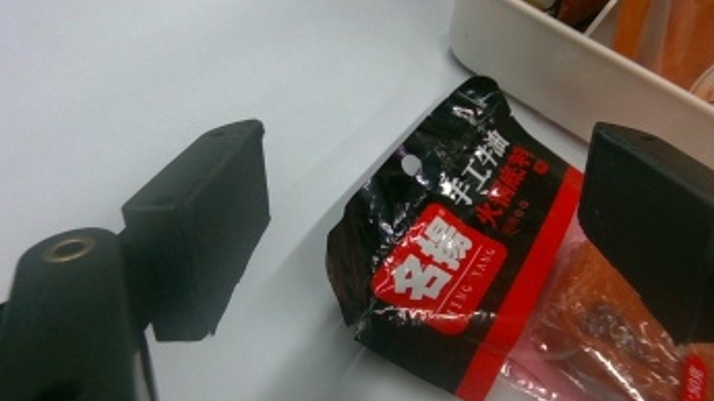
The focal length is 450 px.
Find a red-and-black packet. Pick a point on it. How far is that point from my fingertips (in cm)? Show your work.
Where the fingertips would meet: pixel (414, 150), depth ≈ 10.8 cm
Red-and-black packet: pixel (445, 238), depth ≈ 15.2 cm
Forward = object depth - fingertip depth = 15.2 - 10.8 = 4.4 cm
Right of the fingertips ≈ 1.2 cm
Down from the fingertips ≈ 2.8 cm
Straight-line distance = sqrt(forward^2 + right^2 + down^2) = sqrt(4.4^2 + 1.2^2 + 2.8^2) = 5.4 cm
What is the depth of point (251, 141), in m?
0.097
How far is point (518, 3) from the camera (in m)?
0.173
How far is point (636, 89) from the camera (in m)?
0.167
